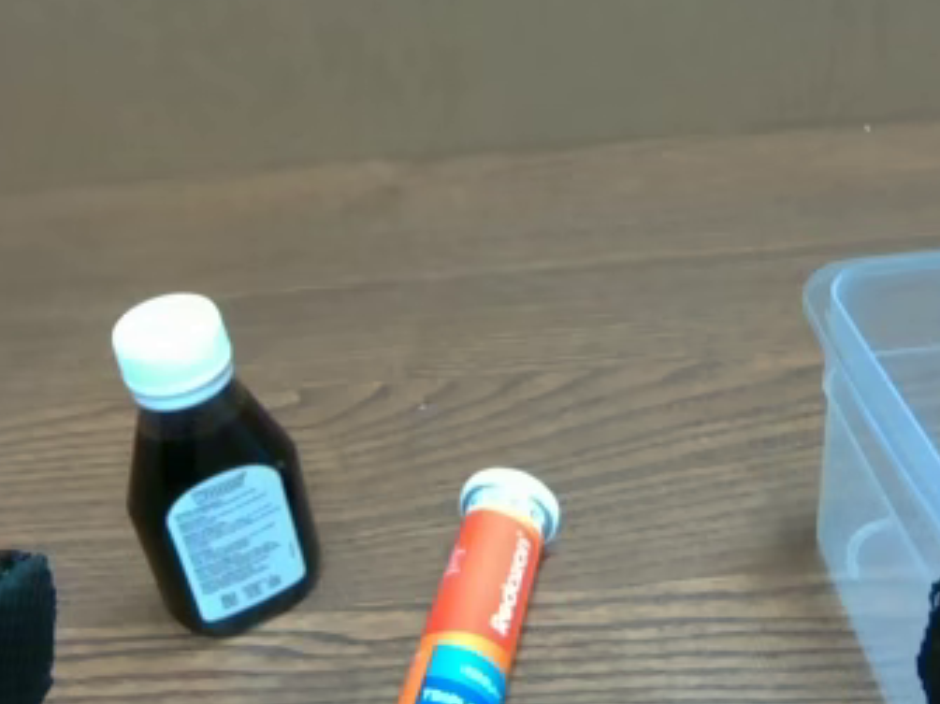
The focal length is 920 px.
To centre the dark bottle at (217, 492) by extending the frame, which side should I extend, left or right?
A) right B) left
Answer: B
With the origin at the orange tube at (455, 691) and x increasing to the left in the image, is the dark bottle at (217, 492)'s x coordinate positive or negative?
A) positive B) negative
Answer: A
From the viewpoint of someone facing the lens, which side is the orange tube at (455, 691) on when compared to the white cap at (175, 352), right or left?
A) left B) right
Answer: A
